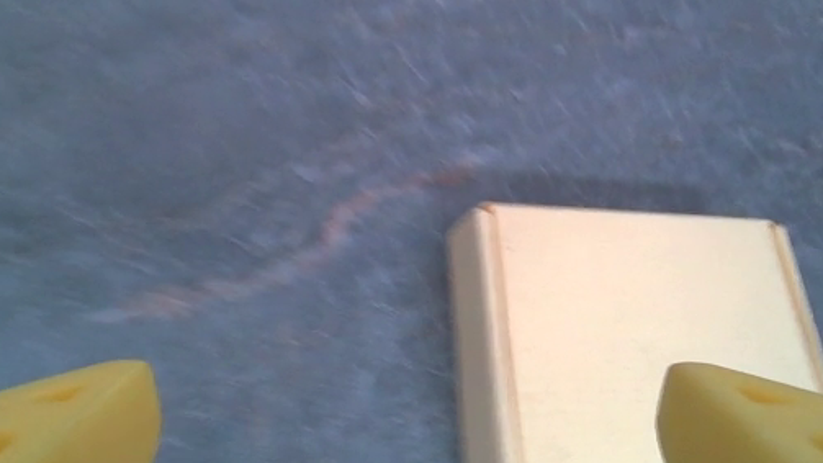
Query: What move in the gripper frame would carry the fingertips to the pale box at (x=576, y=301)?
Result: Right 6.6 centimetres, then down 8.8 centimetres, then forward 13.2 centimetres
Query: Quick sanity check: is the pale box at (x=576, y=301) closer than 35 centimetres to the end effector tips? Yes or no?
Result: Yes
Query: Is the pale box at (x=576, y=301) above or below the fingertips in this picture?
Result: Above
